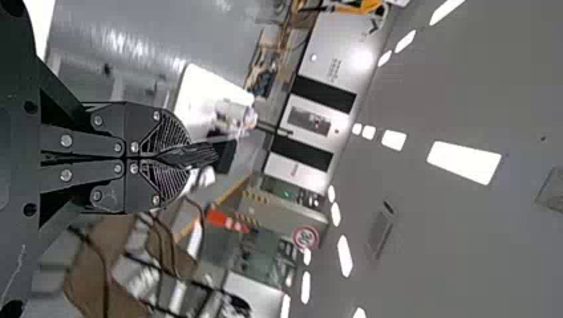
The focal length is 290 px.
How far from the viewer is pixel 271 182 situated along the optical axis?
9.890 m

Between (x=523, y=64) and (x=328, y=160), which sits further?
(x=328, y=160)

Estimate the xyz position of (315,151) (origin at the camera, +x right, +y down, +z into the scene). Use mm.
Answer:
(1112, -197, 9650)

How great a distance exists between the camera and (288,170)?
32.137ft

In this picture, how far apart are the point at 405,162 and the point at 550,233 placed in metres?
2.501

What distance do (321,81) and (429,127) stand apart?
6.003m

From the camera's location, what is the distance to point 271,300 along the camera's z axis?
10.801 metres

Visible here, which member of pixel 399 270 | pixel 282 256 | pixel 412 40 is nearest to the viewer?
pixel 399 270

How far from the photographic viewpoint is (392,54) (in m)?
7.515

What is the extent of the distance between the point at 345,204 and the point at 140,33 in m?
5.774

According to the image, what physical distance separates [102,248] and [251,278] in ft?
35.645

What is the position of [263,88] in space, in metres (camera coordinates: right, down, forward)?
(-0.347, -1.305, 5.382)

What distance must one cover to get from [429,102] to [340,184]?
4.369m

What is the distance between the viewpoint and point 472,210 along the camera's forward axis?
2.372 metres

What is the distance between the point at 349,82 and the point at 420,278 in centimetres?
751.5

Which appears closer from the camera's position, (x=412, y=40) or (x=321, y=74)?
(x=412, y=40)

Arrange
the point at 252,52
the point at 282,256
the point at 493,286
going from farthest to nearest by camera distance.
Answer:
the point at 282,256 > the point at 252,52 > the point at 493,286

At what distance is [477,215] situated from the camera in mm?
2293

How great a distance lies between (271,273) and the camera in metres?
11.258

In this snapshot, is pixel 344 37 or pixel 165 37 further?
pixel 344 37

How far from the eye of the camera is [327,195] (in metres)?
9.640

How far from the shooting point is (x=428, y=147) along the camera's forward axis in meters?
3.591

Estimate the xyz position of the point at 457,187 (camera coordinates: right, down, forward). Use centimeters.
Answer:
(165.0, 28.3, 268.7)
